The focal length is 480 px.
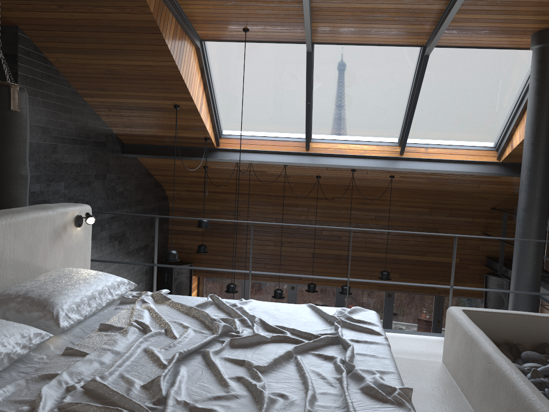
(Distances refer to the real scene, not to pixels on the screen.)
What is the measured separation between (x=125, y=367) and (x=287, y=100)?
4974mm

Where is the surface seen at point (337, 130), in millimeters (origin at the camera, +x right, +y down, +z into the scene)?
(884, -1043, 6673)

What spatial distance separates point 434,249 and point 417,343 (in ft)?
16.6

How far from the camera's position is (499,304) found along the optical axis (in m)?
8.65

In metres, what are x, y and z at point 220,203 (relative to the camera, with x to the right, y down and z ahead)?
(-1.02, -0.04, 9.04)

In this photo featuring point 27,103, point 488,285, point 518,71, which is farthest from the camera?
point 488,285

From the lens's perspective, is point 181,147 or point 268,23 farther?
point 181,147

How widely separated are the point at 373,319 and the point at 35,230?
1.96m

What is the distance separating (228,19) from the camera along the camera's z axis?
16.3 ft

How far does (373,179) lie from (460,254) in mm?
2584

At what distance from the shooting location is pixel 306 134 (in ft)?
21.3

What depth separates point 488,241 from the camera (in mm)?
8687

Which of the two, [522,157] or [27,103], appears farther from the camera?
[522,157]

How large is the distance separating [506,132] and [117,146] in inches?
209

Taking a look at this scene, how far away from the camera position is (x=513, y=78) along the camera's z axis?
5661 millimetres

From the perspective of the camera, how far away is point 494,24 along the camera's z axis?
4.70m

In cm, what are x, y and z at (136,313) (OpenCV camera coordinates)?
(-71, 55, 244)

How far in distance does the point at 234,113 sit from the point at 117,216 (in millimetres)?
2258

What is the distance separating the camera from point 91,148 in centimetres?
602

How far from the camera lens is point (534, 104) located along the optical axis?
4821 mm

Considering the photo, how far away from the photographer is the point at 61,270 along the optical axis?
8.77 ft

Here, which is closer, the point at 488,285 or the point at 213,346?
the point at 213,346

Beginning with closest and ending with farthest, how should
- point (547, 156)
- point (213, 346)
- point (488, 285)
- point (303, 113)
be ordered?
point (213, 346) < point (547, 156) < point (303, 113) < point (488, 285)
